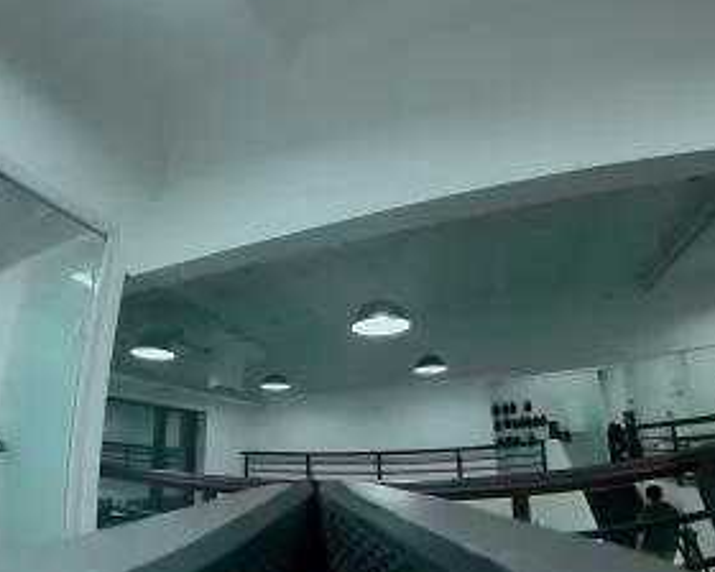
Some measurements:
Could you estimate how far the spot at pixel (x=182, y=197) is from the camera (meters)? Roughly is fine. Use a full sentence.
The distance from the camera to the spot at pixel (x=182, y=197) comes out to 2.4 metres.
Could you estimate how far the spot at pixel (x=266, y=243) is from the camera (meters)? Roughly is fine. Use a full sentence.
The distance from the camera to the spot at pixel (x=266, y=243) comes out to 2.0 metres.
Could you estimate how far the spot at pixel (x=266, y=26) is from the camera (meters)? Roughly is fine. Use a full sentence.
The distance from the camera to the spot at pixel (x=266, y=26) comes out to 2.4 metres.
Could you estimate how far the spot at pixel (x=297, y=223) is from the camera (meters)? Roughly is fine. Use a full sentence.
The distance from the camera to the spot at pixel (x=297, y=223) comes out to 2.0 metres.
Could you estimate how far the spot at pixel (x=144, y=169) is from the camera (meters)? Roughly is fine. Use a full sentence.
The distance from the camera to the spot at pixel (x=144, y=169) comes out to 2.5 metres.
